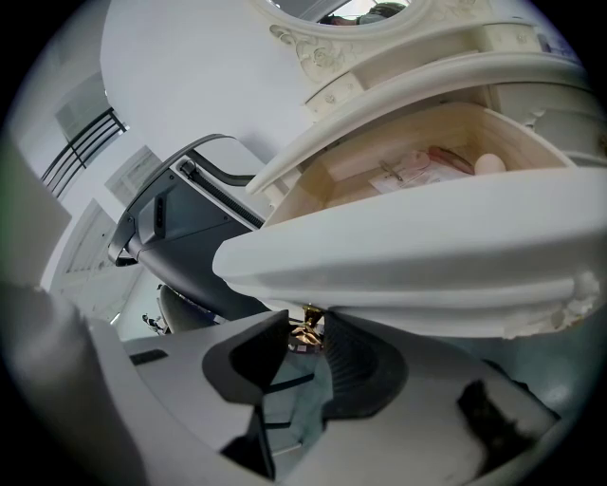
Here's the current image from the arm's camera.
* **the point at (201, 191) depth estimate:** 40.5 cm
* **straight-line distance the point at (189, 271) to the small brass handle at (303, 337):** 46.7 cm
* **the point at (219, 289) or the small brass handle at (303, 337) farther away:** The point at (219, 289)
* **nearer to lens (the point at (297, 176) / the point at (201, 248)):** The point at (297, 176)
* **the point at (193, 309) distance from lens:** 44.9 cm
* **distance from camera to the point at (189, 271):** 37.8 cm
